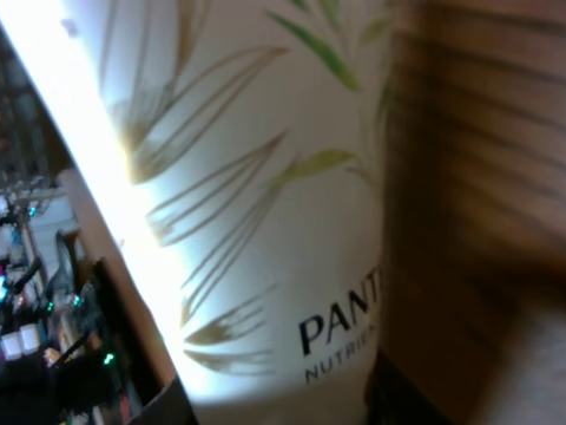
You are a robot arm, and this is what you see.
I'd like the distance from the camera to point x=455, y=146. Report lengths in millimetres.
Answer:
Its depth is about 97 mm.
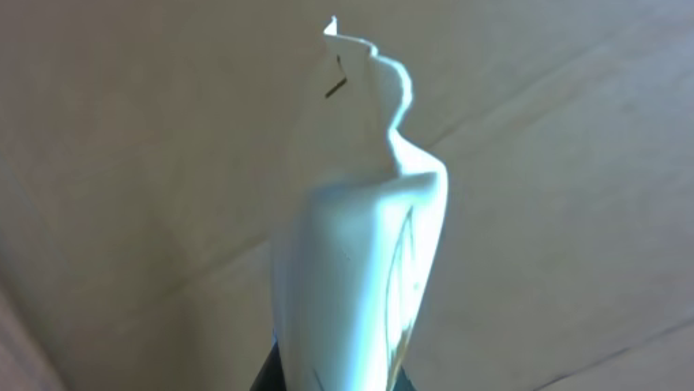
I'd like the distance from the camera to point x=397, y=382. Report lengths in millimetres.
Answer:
Its depth is about 71 mm.
